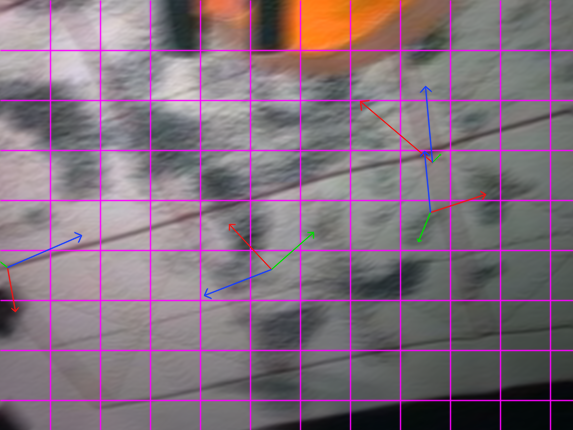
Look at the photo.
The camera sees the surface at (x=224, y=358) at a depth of 35.5 centimetres.
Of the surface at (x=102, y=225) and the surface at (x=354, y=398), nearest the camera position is the surface at (x=102, y=225).
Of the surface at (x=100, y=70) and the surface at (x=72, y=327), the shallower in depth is the surface at (x=100, y=70).
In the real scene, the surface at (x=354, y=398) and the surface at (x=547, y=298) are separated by 10.6 centimetres, point to point.
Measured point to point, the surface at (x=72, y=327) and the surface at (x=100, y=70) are 13.6 centimetres apart.
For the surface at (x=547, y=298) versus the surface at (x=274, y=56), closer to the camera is the surface at (x=274, y=56).
